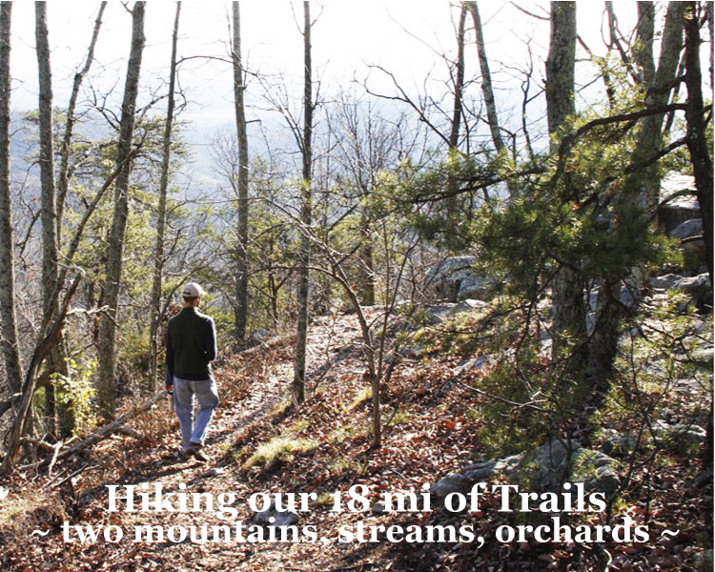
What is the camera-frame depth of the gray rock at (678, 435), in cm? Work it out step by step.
Opposite edges: (652, 434), (706, 437)
True size parallel to the image plane: about 34.6 cm
Size in pixels = sqrt((706 - 652)^2 + (437 - 434)^2) = 54 px
Focal length: about 580 px
Distance from the camera = focal length * true size / size in pixels = 580 * 34.6 / 54 = 371.6 cm
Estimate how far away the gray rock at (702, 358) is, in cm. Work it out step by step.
Opposite edges: (710, 347), (710, 371)
True size parallel to the image plane: about 14.1 cm
Size in pixels = 371 - 347 = 24 px
Distance from the camera = focal length * true size / size in pixels = 580 * 14.1 / 24 = 340.8 cm
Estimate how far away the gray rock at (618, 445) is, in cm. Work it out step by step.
Opposite edges: (601, 444), (635, 444)
True size parallel to the image plane: about 29.8 cm
Size in pixels = 635 - 601 = 34 px
Distance from the camera = focal length * true size / size in pixels = 580 * 29.8 / 34 = 508.4 cm
